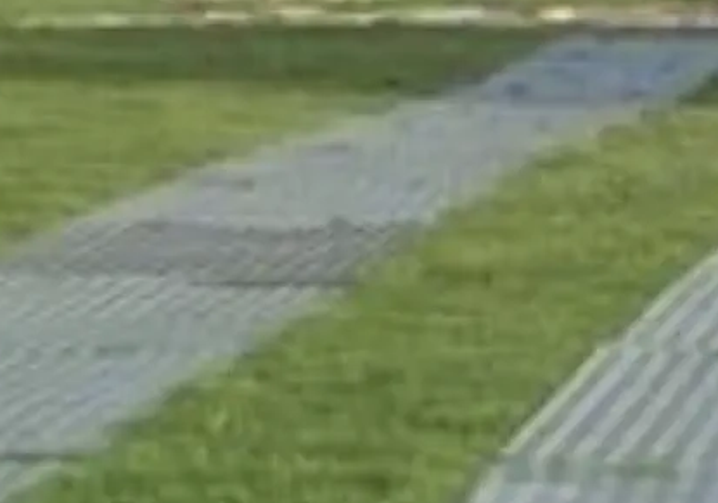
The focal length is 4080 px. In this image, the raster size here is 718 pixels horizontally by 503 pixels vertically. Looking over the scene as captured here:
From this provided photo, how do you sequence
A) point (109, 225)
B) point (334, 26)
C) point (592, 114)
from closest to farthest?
point (109, 225) < point (592, 114) < point (334, 26)

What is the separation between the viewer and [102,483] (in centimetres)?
809

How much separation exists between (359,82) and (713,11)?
1063cm

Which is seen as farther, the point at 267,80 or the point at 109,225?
the point at 267,80

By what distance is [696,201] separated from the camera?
47.1ft

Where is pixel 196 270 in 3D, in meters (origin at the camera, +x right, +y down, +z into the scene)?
(-0.49, 0.06, 12.33)

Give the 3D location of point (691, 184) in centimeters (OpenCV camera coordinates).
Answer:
(124, -25, 1516)

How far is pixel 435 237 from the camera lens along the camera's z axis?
1326 cm

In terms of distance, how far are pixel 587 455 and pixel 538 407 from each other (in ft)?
2.28

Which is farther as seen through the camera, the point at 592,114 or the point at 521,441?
the point at 592,114

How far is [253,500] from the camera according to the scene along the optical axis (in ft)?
25.7

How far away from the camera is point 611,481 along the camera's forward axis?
804 centimetres

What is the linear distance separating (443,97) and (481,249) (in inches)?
331

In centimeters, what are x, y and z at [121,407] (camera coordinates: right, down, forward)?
(-54, 35, 932)

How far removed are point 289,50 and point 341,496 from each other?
18.9 m

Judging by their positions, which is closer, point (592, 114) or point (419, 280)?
point (419, 280)

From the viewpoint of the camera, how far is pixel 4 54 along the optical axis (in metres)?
26.6

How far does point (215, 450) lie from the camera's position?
8568mm

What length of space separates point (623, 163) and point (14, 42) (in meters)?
12.7

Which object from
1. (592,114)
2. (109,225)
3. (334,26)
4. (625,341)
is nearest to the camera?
(625,341)

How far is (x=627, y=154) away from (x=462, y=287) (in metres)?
5.31

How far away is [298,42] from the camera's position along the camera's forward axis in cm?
2818

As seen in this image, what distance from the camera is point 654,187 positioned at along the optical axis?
15053mm
